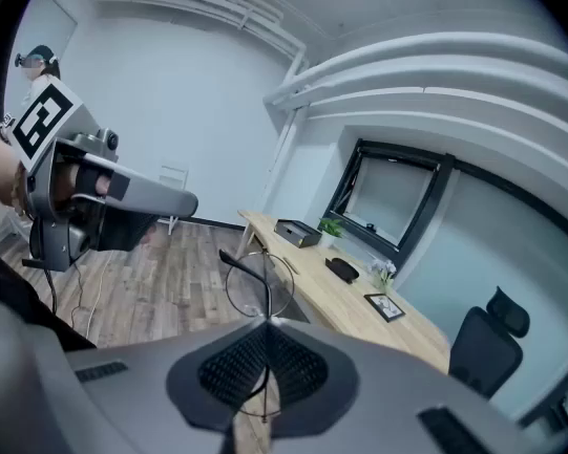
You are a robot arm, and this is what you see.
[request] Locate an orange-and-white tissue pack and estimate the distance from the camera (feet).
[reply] Orange-and-white tissue pack not visible
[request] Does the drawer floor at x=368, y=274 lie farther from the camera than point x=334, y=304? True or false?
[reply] Not in view
[request] Point to any case, then give the depth in feet.
[reply] x=342, y=269, 2.4 feet
